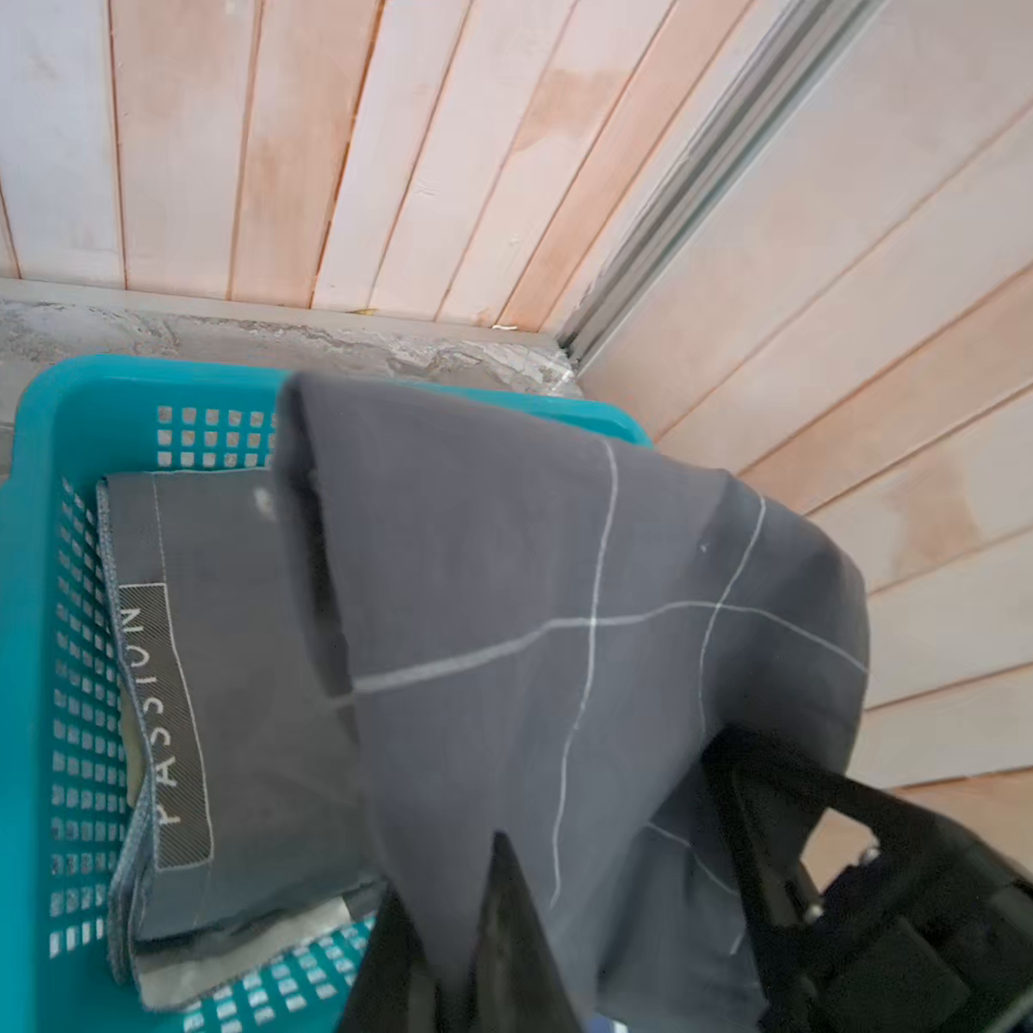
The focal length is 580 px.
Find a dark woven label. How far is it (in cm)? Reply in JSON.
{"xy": [144, 600], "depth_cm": 24.1}
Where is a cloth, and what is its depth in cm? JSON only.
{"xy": [660, 640], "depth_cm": 15.4}
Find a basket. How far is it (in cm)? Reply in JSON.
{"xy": [115, 414], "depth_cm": 26.4}
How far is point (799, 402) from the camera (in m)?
0.435
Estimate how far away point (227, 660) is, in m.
0.237
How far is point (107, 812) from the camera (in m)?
0.238
